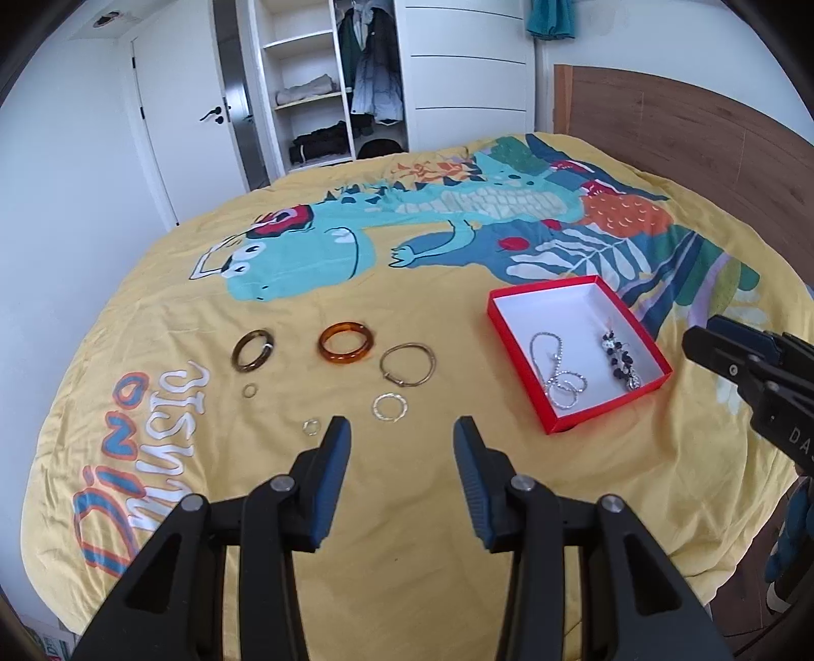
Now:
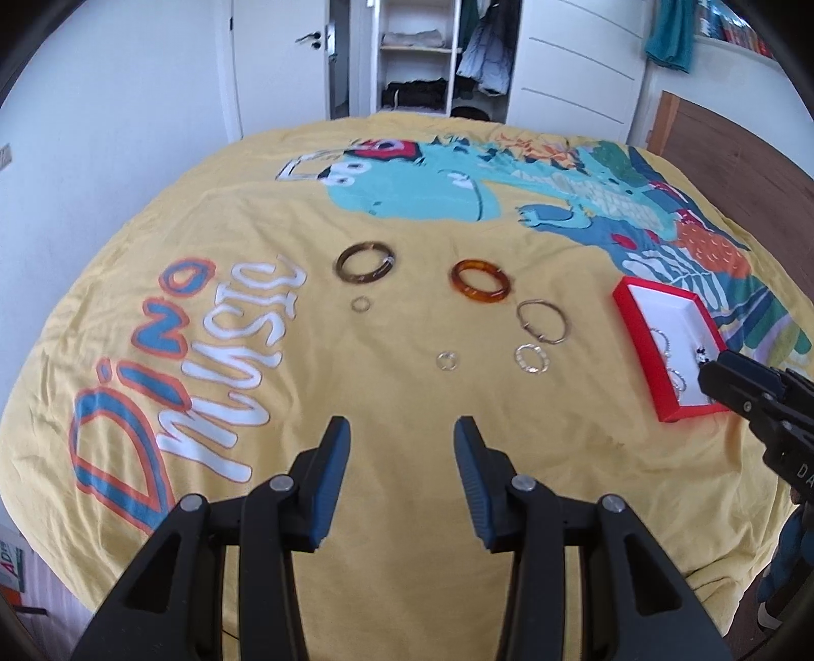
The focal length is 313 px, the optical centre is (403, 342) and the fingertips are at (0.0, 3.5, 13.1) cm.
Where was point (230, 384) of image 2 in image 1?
[166, 473]
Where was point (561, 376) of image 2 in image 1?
[420, 417]
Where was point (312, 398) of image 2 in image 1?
[215, 477]
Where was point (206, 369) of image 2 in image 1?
[151, 465]
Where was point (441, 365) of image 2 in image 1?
[307, 432]
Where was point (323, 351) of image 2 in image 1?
[222, 438]
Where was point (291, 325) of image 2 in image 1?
[200, 420]
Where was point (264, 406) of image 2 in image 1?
[189, 486]
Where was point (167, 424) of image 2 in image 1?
[132, 508]
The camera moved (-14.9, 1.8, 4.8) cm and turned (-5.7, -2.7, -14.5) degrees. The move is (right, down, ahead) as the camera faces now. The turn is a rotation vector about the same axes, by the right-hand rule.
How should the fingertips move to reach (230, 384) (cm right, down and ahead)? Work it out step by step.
Match in image 1: (166, 473)
Lens distortion: too large to triangulate
Depth by eye ≈ 26.2 cm
Right of the camera ≈ -16.4 cm
Down from the camera ≈ 3.9 cm
From the fingertips = (right, down, depth) - fingertips = (-16.4, 3.9, 26.2) - (0.0, 3.5, 13.1) = (-16.4, 0.4, 13.1) cm
Between the fingers? no
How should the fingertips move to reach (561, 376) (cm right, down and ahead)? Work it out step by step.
Match in image 1: (420, 417)
Lens distortion: too large to triangulate
Depth by eye ≈ 29.9 cm
Right of the camera ≈ 16.7 cm
Down from the camera ≈ 3.5 cm
From the fingertips = (right, down, depth) - fingertips = (16.7, 3.5, 29.9) - (0.0, 3.5, 13.1) = (16.7, 0.0, 16.8) cm
Between the fingers? no
